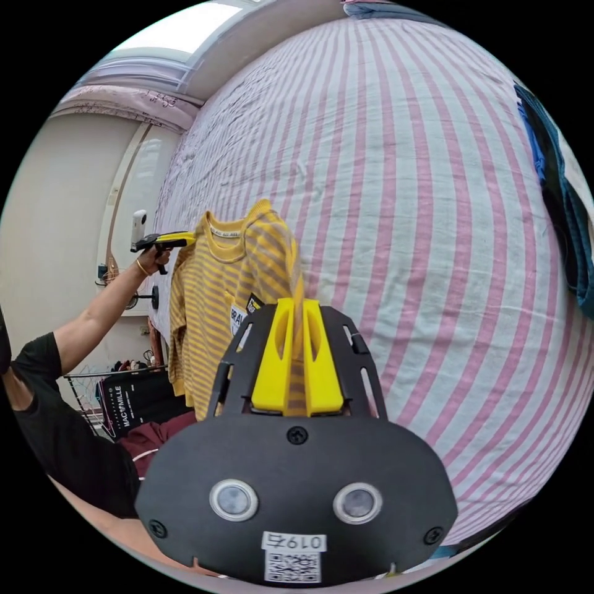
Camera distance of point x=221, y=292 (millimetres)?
It's roughly 303 mm from the lens.

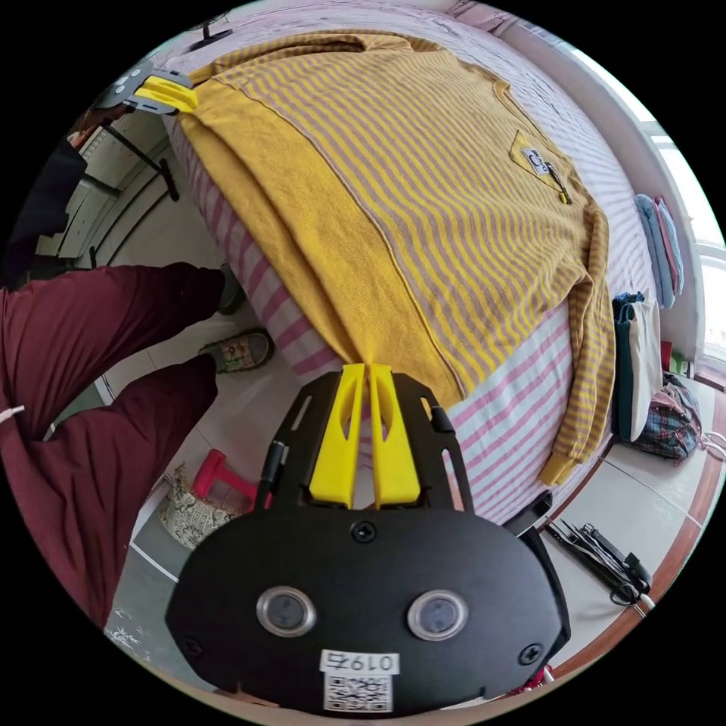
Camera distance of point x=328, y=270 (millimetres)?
It's roughly 158 mm from the lens.

